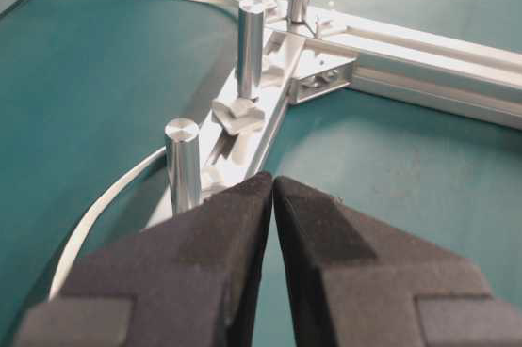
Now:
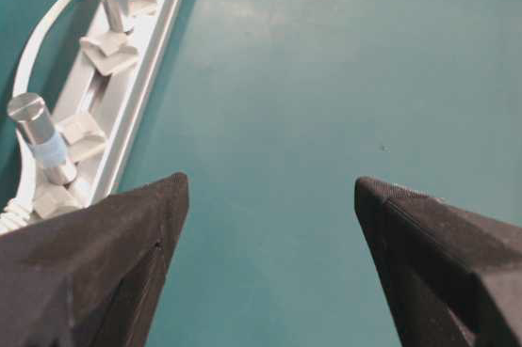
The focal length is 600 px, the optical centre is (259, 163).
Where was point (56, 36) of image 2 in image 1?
[111, 217]
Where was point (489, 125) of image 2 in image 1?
out of view
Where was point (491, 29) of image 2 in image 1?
out of view
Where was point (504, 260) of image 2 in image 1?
on the gripper
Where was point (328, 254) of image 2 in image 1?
out of view
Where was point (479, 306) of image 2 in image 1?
on the gripper
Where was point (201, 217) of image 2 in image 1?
out of view
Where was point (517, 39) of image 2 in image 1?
out of view
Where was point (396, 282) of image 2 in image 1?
on the gripper
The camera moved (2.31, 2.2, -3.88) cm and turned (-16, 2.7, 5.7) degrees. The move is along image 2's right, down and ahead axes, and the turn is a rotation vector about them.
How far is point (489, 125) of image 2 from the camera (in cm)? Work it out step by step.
Match in image 1: out of view, so can't triangulate
Depth ~ 30.5 cm
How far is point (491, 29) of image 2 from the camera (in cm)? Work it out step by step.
Match in image 1: out of view, so can't triangulate
Depth ~ 33.4 cm
